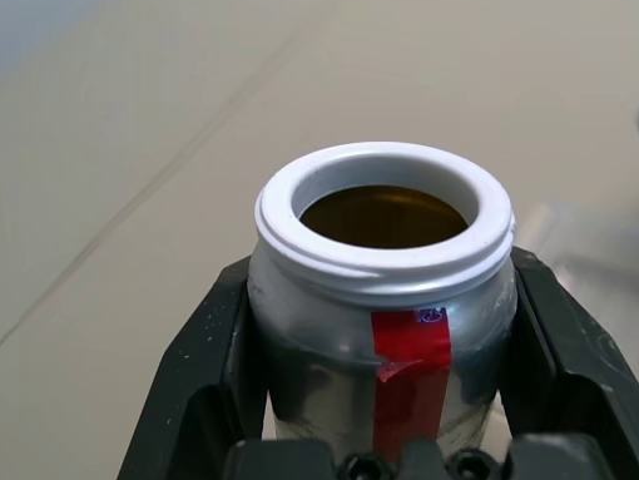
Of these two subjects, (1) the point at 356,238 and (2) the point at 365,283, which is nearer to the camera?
(2) the point at 365,283

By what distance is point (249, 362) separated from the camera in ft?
0.30

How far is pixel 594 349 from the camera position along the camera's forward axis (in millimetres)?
77

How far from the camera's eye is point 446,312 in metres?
0.08

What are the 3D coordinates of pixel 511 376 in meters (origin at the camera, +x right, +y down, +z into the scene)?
(0.037, 0.026, 0.092)

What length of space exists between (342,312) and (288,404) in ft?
0.09

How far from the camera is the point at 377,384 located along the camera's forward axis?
3.19 inches

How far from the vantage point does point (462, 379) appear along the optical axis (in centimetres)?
8.4

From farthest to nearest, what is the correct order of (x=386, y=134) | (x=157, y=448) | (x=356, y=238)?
(x=386, y=134), (x=356, y=238), (x=157, y=448)

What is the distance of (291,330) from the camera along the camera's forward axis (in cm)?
8.5

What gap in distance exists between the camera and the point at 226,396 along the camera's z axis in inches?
3.09

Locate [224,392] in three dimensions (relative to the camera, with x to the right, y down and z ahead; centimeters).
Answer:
(-1.5, 2.4, 7.8)

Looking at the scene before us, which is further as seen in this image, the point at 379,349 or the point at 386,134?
the point at 386,134

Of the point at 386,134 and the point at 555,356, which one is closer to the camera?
the point at 555,356

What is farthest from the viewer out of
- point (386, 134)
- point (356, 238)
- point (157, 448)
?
point (386, 134)

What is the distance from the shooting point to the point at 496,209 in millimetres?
85

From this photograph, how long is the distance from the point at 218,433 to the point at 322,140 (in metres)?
0.31

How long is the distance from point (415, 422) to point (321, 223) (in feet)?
0.14

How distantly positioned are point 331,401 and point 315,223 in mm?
37

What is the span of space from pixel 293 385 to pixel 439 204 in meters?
0.05

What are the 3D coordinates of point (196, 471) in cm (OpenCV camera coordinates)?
(-1.8, 3.5, 7.4)

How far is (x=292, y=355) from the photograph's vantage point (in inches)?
3.41
